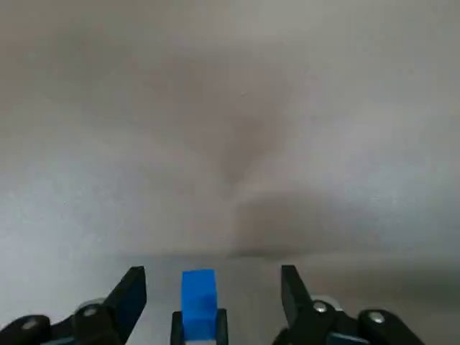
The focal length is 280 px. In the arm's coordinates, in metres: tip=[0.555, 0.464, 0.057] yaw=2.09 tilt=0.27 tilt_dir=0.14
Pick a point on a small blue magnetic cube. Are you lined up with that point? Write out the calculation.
Small blue magnetic cube: pixel (198, 298)
Spot straight below the gripper: (226, 224)
Gap right in the picture ≈ -0.009 m
Gap up in the picture ≈ -0.013 m
Picture right, in the arm's axes = (cos(yaw), sin(yaw)) = (cos(2.09), sin(2.09)) = (-0.496, 0.868)
Picture up, in the arm's axes = (-sin(yaw), cos(yaw)) = (-0.868, -0.496)
Move = gap right × picture right + gap up × picture up = -0.009 × (-0.496, 0.868) + (-0.013) × (-0.868, -0.496) = (0.016, -0.001) m
Goal = tip + move = (0.555, 0.464) + (0.016, -0.001) = (0.571, 0.463) m
Distance to move = √(0.016² + (-0.001)²) = 0.016 m
Lined up (within 0.02 m)? 0.016 < 0.02, so yes
